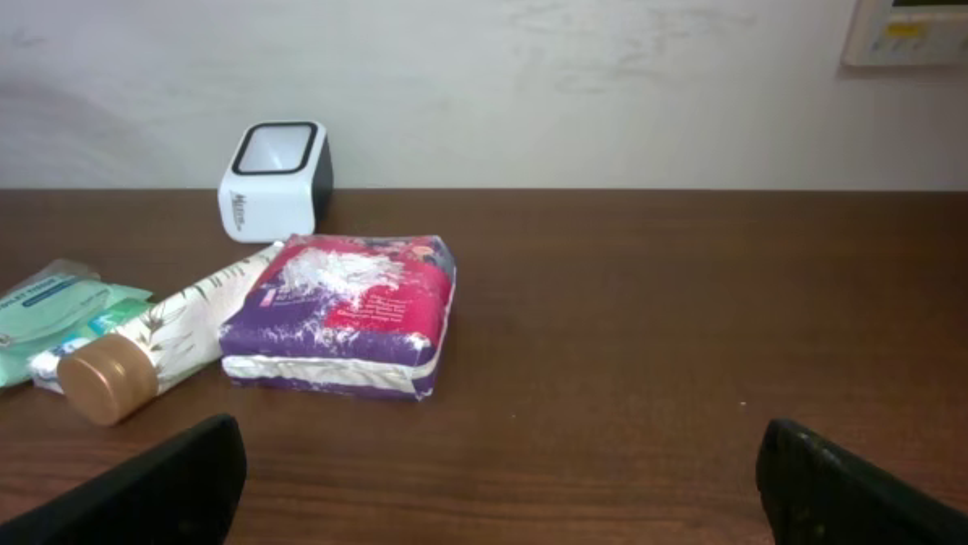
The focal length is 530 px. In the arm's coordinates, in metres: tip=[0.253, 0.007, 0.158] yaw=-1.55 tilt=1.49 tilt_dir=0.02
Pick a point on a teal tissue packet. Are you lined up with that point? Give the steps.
Teal tissue packet: pixel (36, 315)
Where the gripper would land if it went straight down: below the picture
Offset right in the picture ~ -0.309 m
Offset up in the picture ~ 0.209 m
Picture right, in the arm's axes = (cos(yaw), sin(yaw)) = (cos(-1.55), sin(-1.55)) = (0.021, -1.000)
Picture up, in the arm's axes = (-sin(yaw), cos(yaw)) = (1.000, 0.021)
Move = offset right * picture right + offset up * picture up = -0.309 * (0.021, -1.000) + 0.209 * (1.000, 0.021) = (0.203, 0.313) m
Goal = tip + move = (0.253, 0.007) + (0.203, 0.313) = (0.456, 0.320) m
Length of the move = sqrt(0.203**2 + 0.313**2) = 0.373 m
Lined up (within 0.02 m)? 0.373 >= 0.02, so no
